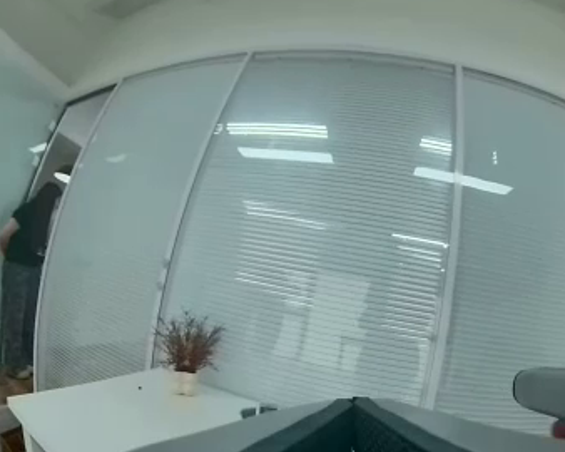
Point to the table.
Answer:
[94, 412]

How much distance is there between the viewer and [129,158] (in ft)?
4.567

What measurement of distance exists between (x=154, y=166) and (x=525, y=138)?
176.6cm

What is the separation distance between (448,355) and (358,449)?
2.708ft

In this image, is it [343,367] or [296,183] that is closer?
[343,367]

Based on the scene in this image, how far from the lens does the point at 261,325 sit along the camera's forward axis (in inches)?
34.47

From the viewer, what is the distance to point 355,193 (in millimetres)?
933

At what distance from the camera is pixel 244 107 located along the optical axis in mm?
1253

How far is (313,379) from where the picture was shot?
758 mm

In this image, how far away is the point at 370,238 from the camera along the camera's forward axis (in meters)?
0.858

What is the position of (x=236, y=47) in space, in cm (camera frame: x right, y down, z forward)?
(-32.0, -106.7, 145.0)

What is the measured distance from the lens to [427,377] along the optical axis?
0.637 meters

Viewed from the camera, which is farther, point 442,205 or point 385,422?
point 442,205

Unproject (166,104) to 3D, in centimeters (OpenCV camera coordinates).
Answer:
(-69.2, -70.6, 145.8)

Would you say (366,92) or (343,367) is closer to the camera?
(343,367)

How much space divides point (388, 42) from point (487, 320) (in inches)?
56.07

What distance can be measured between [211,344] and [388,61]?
1492 mm

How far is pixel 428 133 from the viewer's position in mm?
931
